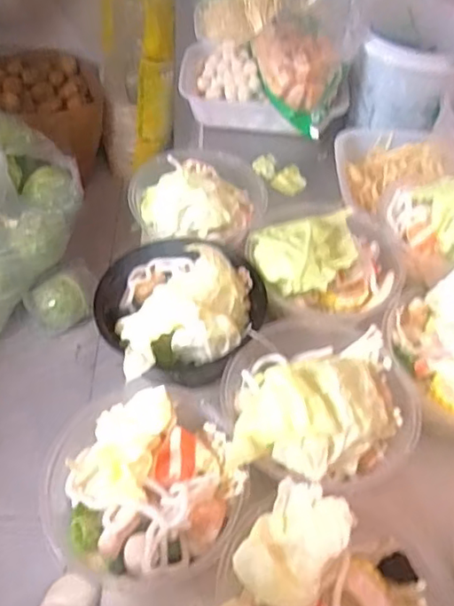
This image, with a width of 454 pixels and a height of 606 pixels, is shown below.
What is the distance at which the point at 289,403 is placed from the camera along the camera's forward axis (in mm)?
489

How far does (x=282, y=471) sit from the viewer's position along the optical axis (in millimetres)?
488

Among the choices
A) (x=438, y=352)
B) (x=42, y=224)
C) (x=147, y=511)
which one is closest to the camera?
(x=147, y=511)

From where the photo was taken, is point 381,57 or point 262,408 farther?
point 381,57

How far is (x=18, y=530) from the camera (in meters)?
1.389

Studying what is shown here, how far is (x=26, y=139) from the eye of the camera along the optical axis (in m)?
1.670

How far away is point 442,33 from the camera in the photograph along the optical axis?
100.0 centimetres

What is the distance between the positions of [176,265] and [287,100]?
0.456 metres

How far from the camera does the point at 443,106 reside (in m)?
0.899

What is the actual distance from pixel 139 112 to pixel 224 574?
72.22 inches

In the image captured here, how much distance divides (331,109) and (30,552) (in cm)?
113.9

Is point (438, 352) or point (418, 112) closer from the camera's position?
point (438, 352)

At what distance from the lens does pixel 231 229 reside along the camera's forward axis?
0.678m

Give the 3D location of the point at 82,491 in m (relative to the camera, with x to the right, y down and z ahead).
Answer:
(-0.118, 0.152, 0.489)

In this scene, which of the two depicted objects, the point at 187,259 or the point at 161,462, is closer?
the point at 161,462

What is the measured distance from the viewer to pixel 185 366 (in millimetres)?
573

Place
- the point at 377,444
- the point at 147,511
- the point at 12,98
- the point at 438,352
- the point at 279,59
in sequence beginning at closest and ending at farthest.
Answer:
the point at 147,511 < the point at 377,444 < the point at 438,352 < the point at 279,59 < the point at 12,98

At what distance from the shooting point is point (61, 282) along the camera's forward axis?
1.692 metres

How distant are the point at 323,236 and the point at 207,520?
31.4 cm

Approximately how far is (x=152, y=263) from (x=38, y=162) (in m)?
1.233

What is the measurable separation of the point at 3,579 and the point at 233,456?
1.074 meters

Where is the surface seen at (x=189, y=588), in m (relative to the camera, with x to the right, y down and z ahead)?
(-0.031, 0.227, 0.493)

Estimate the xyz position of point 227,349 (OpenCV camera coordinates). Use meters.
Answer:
(0.000, 0.042, 0.556)
